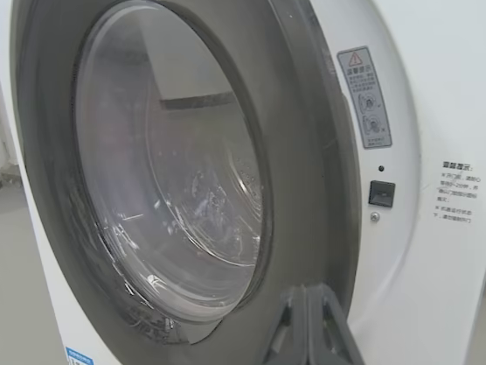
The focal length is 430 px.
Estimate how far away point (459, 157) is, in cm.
31.9
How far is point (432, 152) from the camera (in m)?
0.326
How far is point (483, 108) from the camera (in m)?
0.300
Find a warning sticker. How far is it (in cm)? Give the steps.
Location: (357, 67)
Opposite edges: (350, 49), (381, 147)
Span in the image = √((381 − 350)² + (147 − 49)²) = 103 px
True span ≈ 8.2 cm
Depth = focal length × true span ÷ span in the image = 430 × 8.2 ÷ 103 = 34.2 cm
